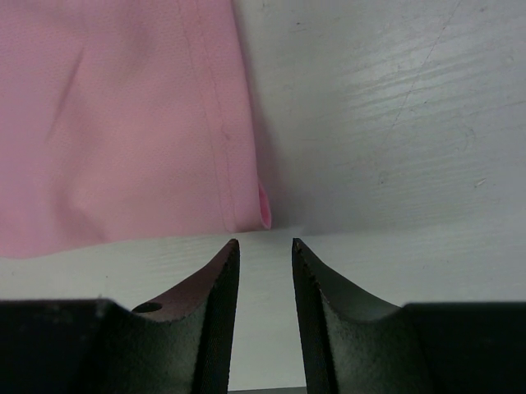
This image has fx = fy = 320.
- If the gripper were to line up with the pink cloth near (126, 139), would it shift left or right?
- left
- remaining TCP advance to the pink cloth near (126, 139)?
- 26 millimetres
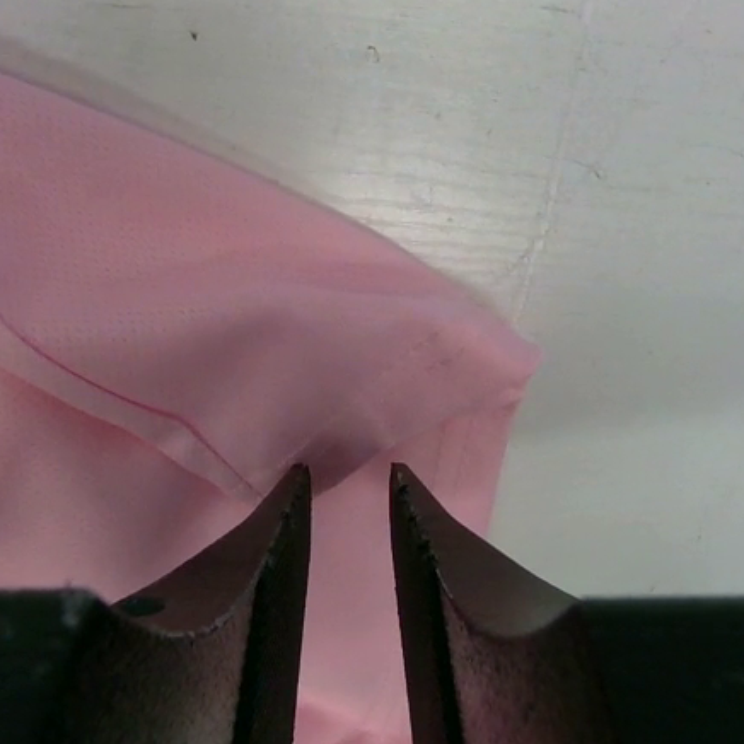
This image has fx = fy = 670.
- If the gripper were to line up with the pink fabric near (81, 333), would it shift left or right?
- left
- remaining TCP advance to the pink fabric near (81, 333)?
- 11 millimetres
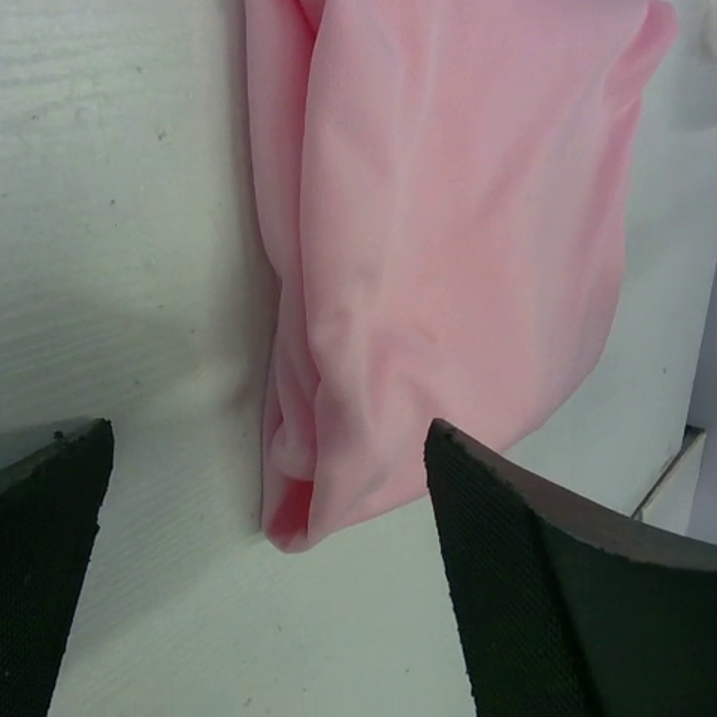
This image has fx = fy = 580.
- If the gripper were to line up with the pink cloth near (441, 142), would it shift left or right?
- right
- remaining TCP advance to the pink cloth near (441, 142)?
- 91 millimetres
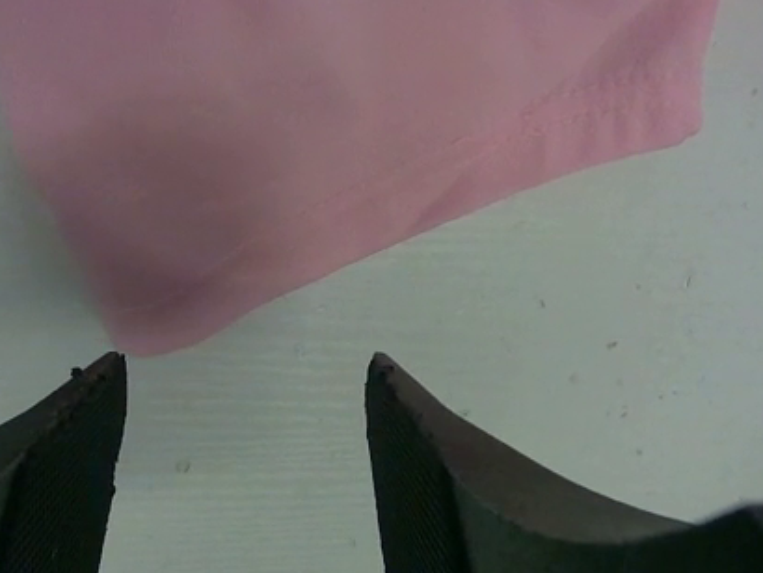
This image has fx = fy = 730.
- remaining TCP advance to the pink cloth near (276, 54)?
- 62 millimetres
